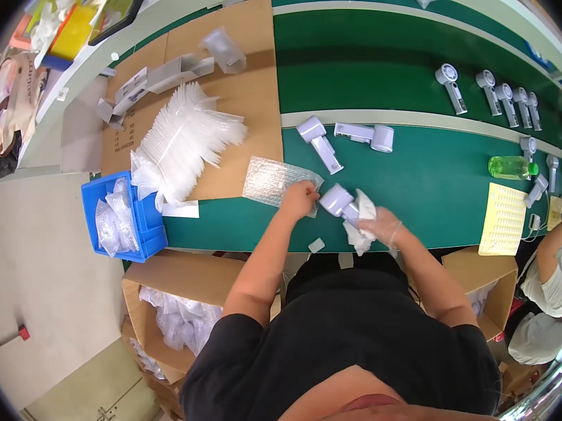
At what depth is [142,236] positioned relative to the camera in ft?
1.90

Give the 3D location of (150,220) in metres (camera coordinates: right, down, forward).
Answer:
(-0.423, 0.030, 0.613)

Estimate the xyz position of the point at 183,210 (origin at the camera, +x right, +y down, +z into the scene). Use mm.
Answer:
(-326, -2, 670)

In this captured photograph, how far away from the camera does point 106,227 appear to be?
1.757 ft

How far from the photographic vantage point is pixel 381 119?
1.591ft

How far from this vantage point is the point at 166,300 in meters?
0.71

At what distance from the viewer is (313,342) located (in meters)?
0.22

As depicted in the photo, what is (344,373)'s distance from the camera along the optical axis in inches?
7.25

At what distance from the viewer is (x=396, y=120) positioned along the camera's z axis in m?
0.48

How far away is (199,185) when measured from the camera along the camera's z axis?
0.64 meters

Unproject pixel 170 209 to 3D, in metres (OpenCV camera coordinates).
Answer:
(-0.387, -0.005, 0.690)

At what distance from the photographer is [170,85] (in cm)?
57.5
